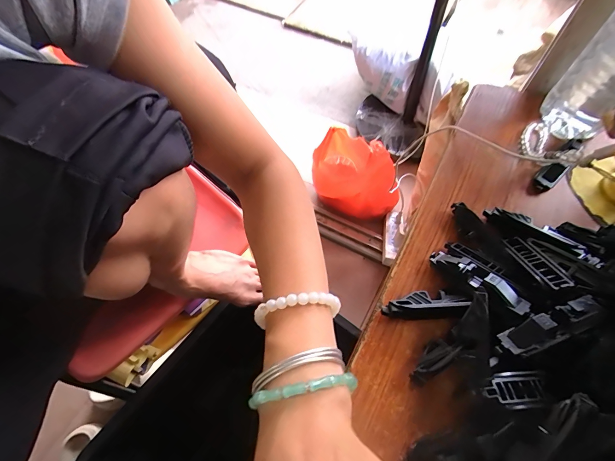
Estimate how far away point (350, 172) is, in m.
0.843
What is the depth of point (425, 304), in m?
0.247
